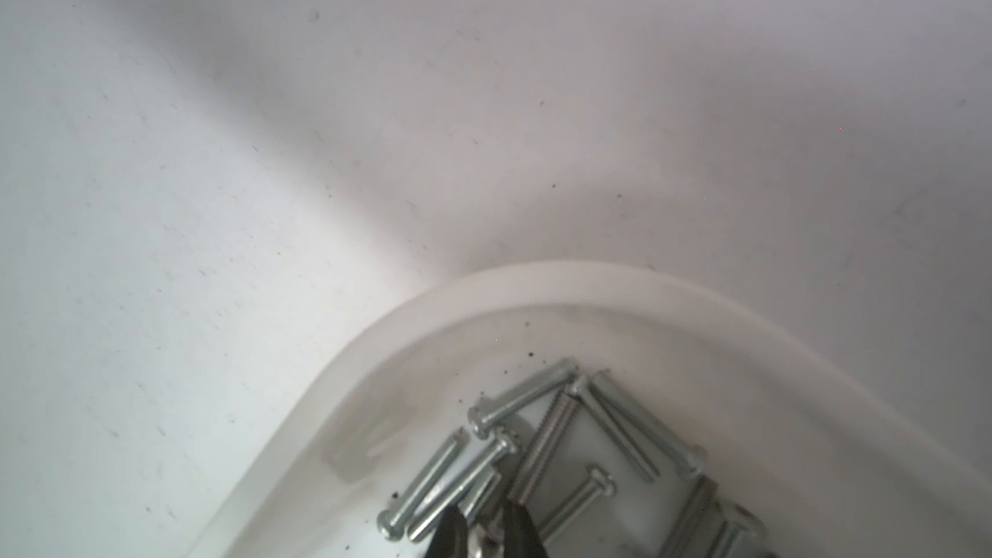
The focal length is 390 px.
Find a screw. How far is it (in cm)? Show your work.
Location: (394, 518)
Edge pixels: (382, 534), (465, 441)
Apparent span = √((465 − 382)² + (534 − 441)²) = 125 px
Actual span ≈ 3.7 cm
Depth = focal length × actual span / apparent span = 390 × 3.7 / 125 = 11.5 cm
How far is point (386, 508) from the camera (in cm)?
11.9
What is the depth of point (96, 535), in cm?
13.9
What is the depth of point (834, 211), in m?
0.107
